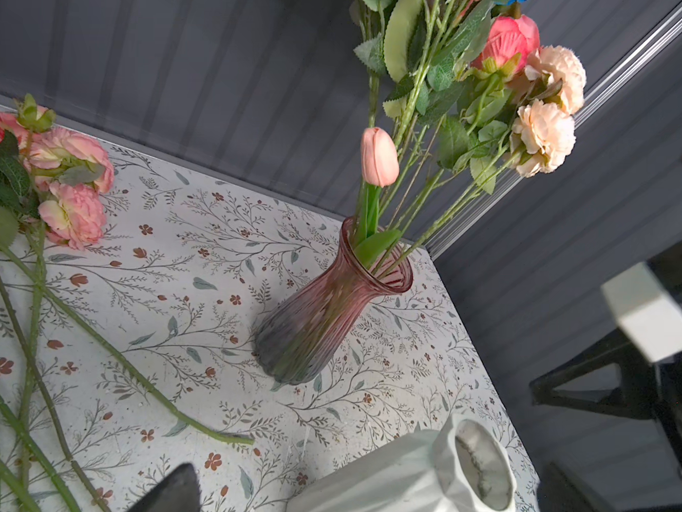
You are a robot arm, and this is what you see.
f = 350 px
Query: If this shot were displayed mirrored, like a selfie preview, is the pink bloom located at [72, 213] on the right or left of the pink tulip located at [380, 158]?
Result: right
Query: For someone facing the camera, would it be right to tell them the vase located at [301, 335] is on their left compared to the pink bloom located at [72, 213]?
Result: yes
